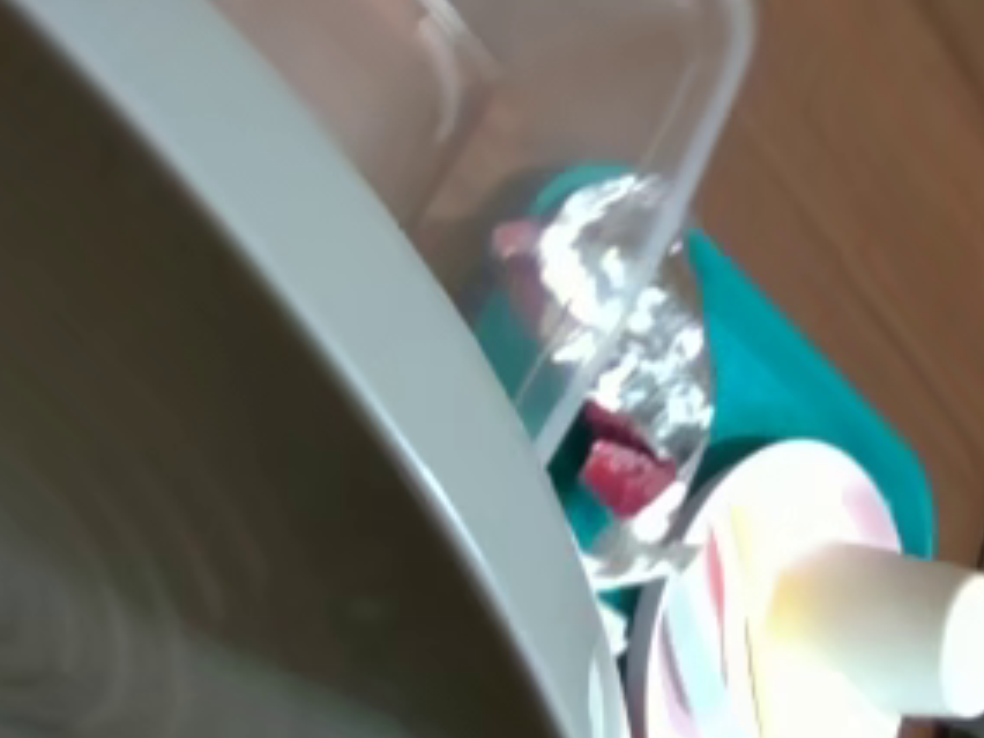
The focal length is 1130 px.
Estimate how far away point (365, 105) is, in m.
0.346
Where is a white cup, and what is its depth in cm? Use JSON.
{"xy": [902, 618], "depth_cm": 44.5}
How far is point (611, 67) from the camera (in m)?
0.345
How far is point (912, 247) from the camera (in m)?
0.586
